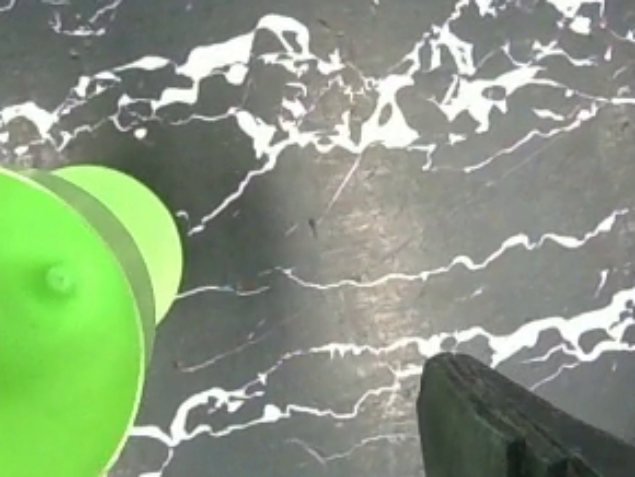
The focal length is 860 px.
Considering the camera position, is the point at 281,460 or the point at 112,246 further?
the point at 281,460

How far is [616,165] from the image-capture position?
349 mm

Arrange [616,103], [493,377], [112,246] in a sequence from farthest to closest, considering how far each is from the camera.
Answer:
[616,103] > [112,246] > [493,377]

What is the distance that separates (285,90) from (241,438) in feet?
0.46

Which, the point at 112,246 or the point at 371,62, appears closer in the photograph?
the point at 112,246

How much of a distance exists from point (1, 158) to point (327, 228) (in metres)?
0.13

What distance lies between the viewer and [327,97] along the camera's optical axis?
0.34 meters

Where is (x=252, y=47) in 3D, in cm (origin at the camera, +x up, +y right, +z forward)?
(7.3, -2.5, 33.2)

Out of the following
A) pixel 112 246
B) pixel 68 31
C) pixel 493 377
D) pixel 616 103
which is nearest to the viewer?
pixel 493 377

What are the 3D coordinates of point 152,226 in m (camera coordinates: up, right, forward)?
(0.004, -0.062, 0.317)

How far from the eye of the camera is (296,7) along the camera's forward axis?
1.090ft

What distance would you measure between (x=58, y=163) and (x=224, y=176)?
65mm

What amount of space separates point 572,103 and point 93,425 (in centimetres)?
23.3

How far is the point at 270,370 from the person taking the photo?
0.34 meters

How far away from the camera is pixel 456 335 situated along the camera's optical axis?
1.149 ft

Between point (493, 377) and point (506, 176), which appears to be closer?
point (493, 377)

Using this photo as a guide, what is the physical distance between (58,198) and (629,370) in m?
0.27

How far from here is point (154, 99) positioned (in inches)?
13.01

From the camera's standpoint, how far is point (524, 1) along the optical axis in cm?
34.0

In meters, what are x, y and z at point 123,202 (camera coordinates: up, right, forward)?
(0.013, -0.071, 0.311)

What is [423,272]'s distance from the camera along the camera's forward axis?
0.35m

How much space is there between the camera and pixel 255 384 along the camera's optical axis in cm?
34.5

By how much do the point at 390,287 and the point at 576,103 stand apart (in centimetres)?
10.1
